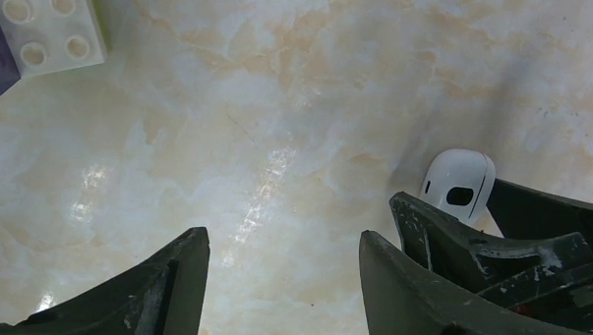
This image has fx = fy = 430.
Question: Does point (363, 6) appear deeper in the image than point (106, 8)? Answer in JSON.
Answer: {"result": true}

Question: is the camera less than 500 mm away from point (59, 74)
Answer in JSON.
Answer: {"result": true}

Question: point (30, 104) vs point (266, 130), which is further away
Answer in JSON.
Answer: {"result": "point (266, 130)"}

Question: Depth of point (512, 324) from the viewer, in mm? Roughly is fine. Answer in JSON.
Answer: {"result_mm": 72}

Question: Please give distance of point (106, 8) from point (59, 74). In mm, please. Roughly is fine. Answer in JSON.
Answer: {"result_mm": 39}

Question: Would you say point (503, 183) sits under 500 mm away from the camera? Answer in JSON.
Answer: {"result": true}

